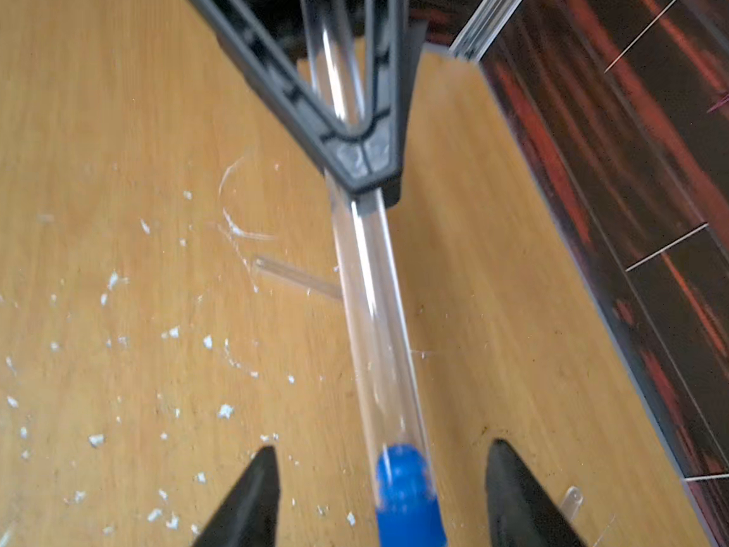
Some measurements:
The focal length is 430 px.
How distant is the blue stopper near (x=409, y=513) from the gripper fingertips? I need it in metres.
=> The blue stopper near (x=409, y=513) is located 0.016 m from the end effector's fingertips.
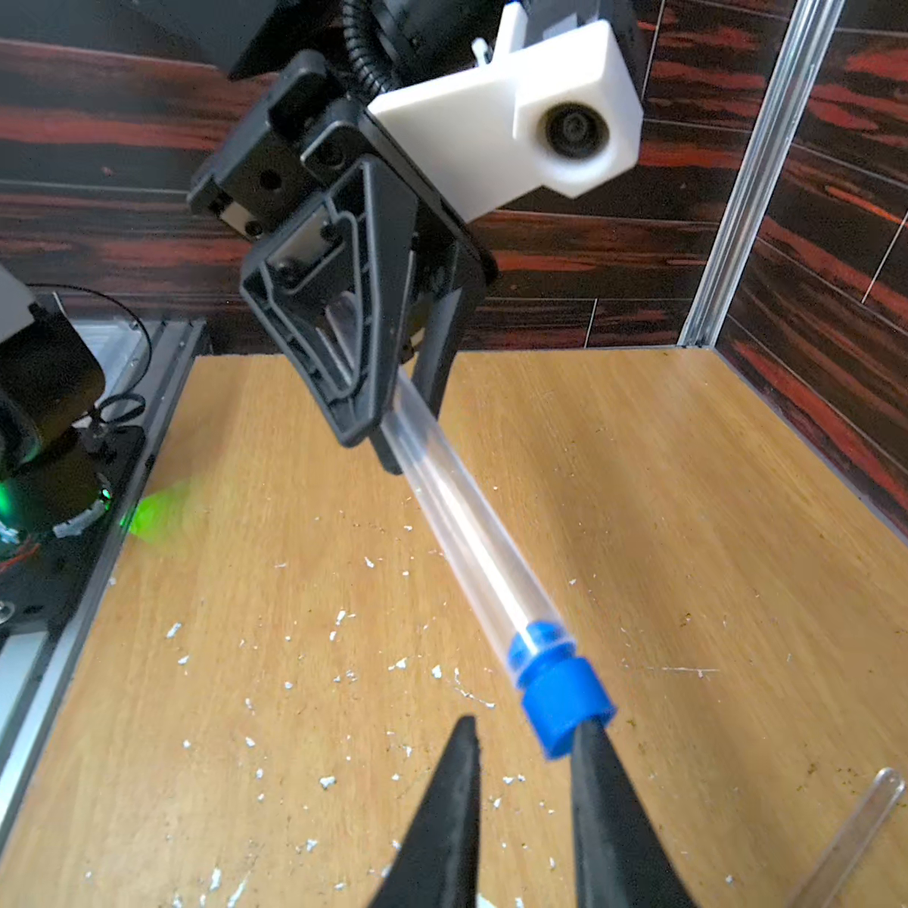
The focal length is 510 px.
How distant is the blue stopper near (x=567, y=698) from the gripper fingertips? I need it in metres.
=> The blue stopper near (x=567, y=698) is located 0.012 m from the end effector's fingertips.
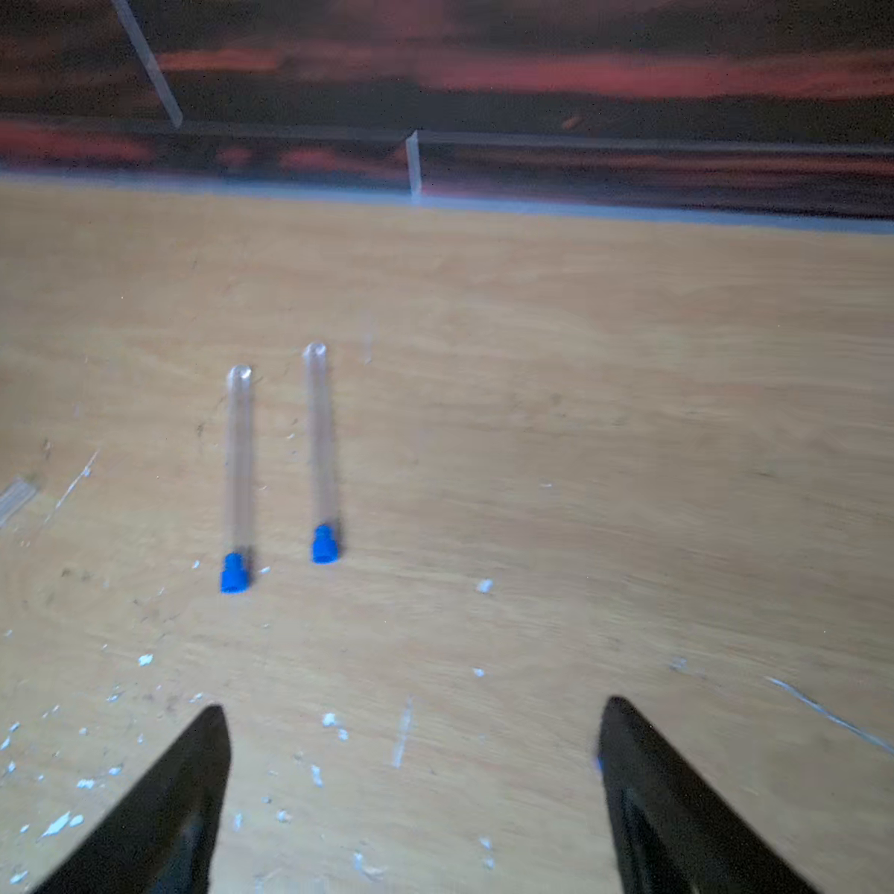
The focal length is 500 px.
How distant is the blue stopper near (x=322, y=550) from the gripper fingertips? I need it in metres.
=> The blue stopper near (x=322, y=550) is located 0.220 m from the end effector's fingertips.
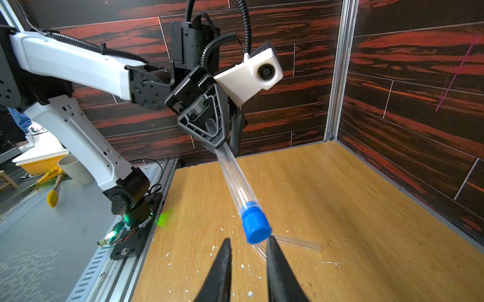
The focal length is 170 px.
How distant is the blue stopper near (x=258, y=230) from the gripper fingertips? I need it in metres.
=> The blue stopper near (x=258, y=230) is located 0.010 m from the end effector's fingertips.
